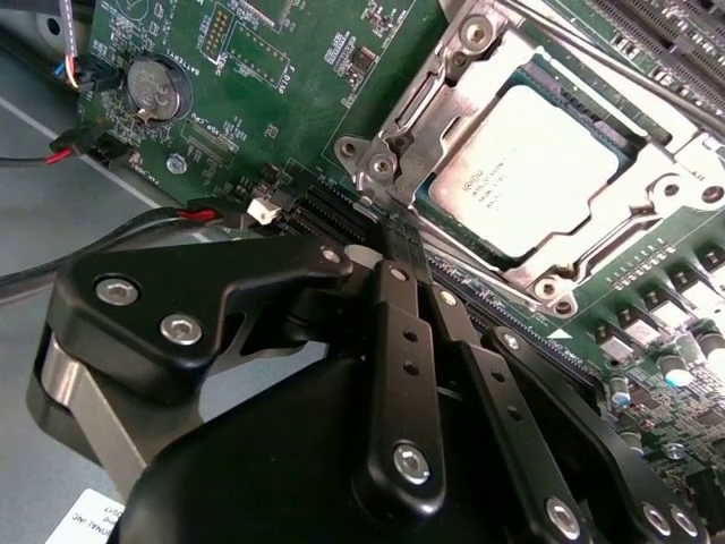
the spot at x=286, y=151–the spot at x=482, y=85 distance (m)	0.069
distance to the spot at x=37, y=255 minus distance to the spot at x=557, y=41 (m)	0.028
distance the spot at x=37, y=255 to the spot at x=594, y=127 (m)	0.174
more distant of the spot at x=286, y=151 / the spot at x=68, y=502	spot at x=286, y=151
